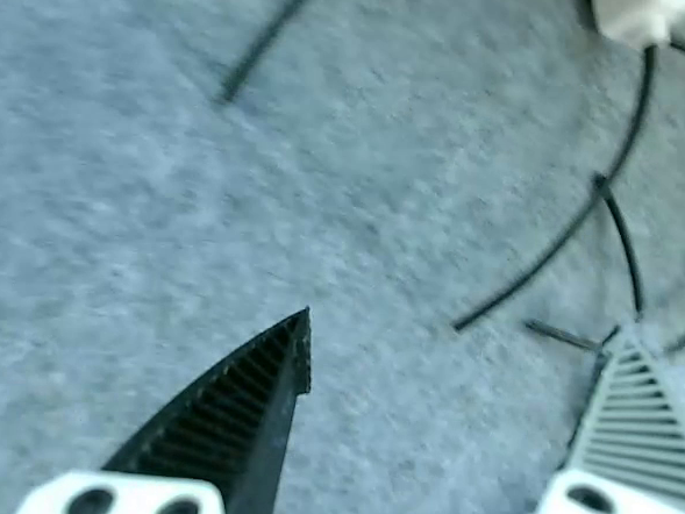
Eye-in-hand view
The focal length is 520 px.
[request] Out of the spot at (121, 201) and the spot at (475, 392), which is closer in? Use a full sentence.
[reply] Of the spot at (121, 201) and the spot at (475, 392), the one in front from the camera's view is the spot at (121, 201).
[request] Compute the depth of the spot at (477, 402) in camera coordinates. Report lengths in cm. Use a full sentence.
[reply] Relative to the camera, the spot at (477, 402) sits at a depth of 18.1 centimetres.
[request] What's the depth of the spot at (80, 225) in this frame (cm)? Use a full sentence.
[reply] From where the picture was taken, the spot at (80, 225) is about 14.6 centimetres away.
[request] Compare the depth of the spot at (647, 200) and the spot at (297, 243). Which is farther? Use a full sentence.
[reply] Of the spot at (647, 200) and the spot at (297, 243), the one sitting further away is the spot at (647, 200).
